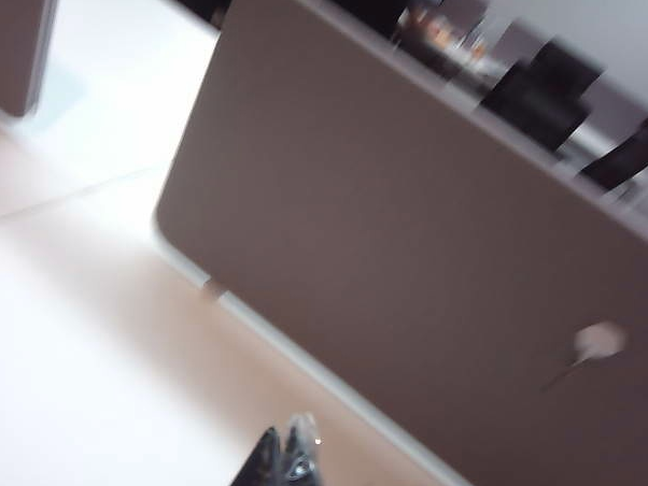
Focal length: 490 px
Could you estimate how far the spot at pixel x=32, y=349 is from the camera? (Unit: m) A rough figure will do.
approximately 0.42 meters
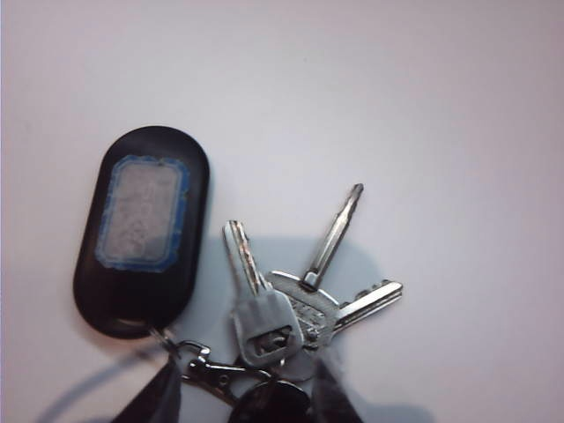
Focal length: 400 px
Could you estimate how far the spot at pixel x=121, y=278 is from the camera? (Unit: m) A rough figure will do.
approximately 0.12 meters
